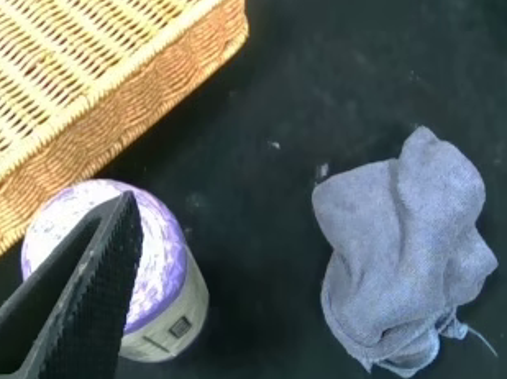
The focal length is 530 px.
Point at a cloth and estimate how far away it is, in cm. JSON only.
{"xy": [411, 253], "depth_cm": 26.5}
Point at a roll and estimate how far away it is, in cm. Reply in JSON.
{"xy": [169, 263], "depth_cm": 20.2}
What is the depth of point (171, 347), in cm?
26.5
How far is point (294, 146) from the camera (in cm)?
34.4
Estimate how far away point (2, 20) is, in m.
0.350
